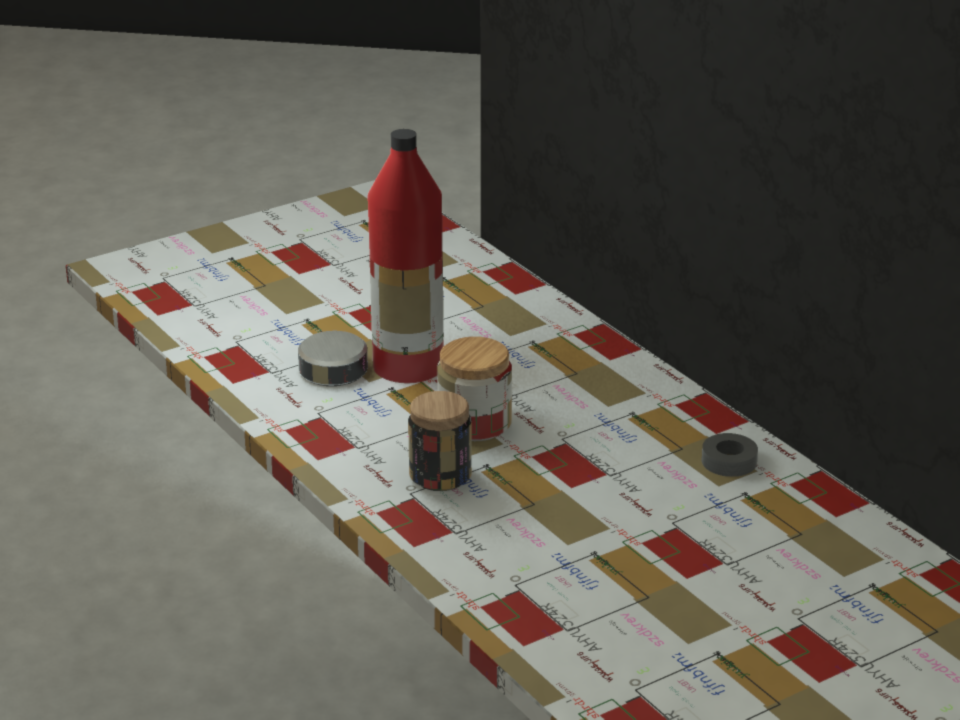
The segment joining the bottle at pixel 406,265 and the jar at pixel 479,382 has a length of 0.2 m.
The z-distance from the camera to the bottle at pixel 406,265 is 2.5 m.
Judging by eye, the can at pixel 332,358 is 2.6 m from the camera.
